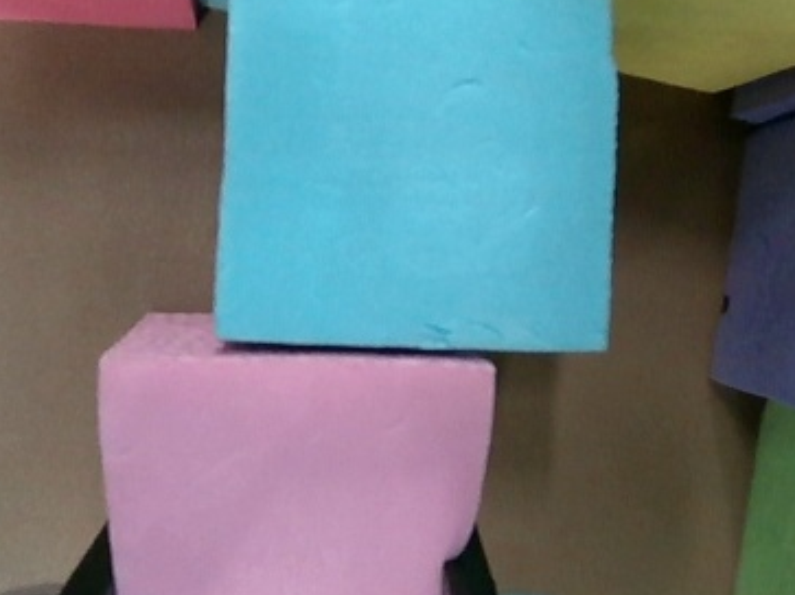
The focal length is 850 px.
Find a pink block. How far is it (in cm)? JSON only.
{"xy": [292, 491], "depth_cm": 12.7}
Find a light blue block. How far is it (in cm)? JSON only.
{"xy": [419, 162], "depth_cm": 12.6}
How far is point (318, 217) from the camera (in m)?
0.125
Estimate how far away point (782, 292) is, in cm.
16.8
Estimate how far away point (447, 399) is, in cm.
12.8
